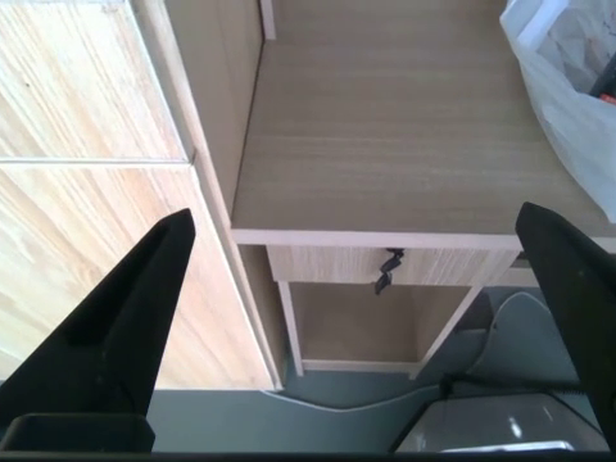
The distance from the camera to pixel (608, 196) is 41 centimeters.
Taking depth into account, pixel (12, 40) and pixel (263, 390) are 90 centimeters apart.
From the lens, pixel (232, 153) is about 43 centimeters away.
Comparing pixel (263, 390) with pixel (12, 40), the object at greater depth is pixel (263, 390).
